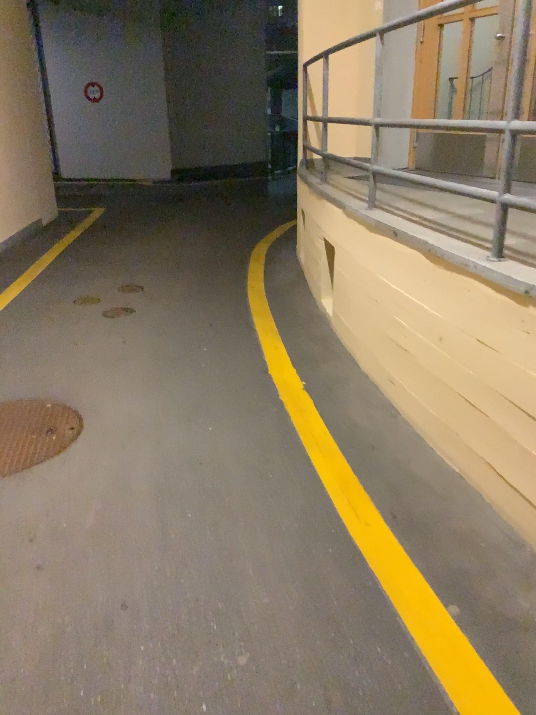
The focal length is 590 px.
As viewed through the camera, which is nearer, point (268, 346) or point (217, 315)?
point (268, 346)

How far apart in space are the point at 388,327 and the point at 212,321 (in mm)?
1658

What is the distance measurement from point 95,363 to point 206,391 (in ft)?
2.81

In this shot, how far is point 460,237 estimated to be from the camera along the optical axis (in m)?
2.59

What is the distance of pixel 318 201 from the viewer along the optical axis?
14.8 ft

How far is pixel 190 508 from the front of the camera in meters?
2.38

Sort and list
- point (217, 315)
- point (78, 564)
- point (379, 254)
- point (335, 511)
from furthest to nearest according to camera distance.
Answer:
1. point (217, 315)
2. point (379, 254)
3. point (335, 511)
4. point (78, 564)

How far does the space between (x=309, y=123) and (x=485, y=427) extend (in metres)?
3.15

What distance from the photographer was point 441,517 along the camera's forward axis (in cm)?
227

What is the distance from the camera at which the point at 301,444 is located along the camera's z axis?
2807 mm

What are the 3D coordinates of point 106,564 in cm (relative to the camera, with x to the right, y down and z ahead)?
(-57, 75, 209)

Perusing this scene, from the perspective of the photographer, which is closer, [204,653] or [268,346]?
[204,653]

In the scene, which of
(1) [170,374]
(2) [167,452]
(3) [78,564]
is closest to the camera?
(3) [78,564]

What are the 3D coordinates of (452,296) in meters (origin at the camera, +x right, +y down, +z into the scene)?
(0.76, -0.22, 2.44)

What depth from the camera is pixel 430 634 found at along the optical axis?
1.77 metres

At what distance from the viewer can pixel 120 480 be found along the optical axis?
2566 millimetres

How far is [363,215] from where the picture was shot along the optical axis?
11.1 ft

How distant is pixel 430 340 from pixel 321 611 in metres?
1.31

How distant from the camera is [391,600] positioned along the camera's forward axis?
1898 millimetres

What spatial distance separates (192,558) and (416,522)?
847 millimetres

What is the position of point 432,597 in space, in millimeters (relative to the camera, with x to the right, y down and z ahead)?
(532, 795, 1902)

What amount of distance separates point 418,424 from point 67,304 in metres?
3.14

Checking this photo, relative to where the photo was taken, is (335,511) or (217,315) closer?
(335,511)
